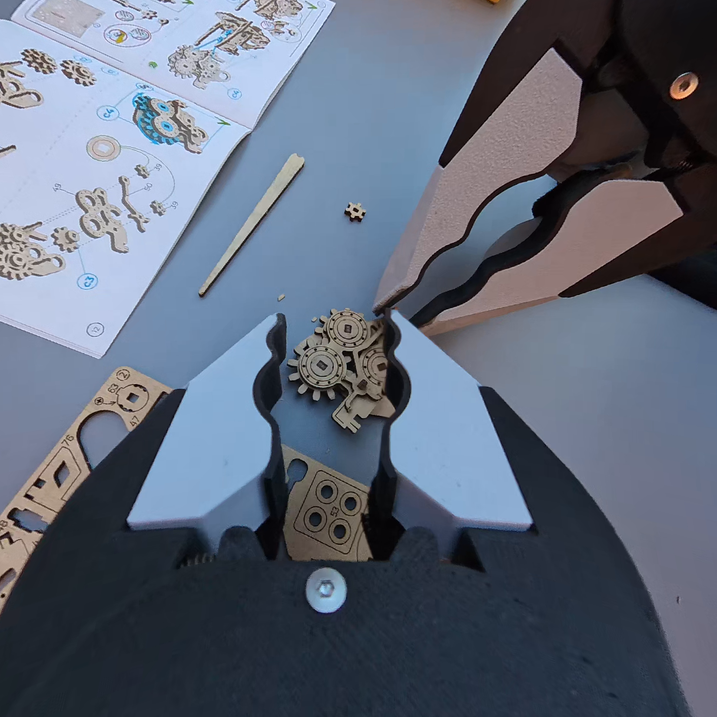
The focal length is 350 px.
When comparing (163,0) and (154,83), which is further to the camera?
(163,0)

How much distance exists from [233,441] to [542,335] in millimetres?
190

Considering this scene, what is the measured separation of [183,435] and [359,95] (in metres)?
0.252

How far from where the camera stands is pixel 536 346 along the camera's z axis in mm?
205

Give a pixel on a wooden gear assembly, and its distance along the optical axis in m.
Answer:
(337, 369), 0.154 m

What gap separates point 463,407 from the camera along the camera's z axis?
0.291ft

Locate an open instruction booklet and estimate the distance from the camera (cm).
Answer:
(68, 146), 15.7 cm

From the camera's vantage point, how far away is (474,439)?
0.265 ft

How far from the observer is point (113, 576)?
0.054 m

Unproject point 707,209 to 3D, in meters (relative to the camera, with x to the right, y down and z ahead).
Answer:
(0.107, -0.046, 0.114)

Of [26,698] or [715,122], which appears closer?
[26,698]

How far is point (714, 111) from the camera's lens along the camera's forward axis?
9.9cm

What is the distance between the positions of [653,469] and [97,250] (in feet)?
0.982

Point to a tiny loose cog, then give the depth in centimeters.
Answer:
(355, 211), 19.8 centimeters

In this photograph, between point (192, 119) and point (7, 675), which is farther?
point (192, 119)

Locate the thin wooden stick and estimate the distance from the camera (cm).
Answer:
(253,222), 17.5 cm

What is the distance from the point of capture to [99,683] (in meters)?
0.042

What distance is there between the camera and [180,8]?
0.210m

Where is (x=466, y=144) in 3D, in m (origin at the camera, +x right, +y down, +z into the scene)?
(0.035, -0.071, 0.116)

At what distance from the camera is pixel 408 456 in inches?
3.00

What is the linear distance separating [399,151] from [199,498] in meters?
0.232
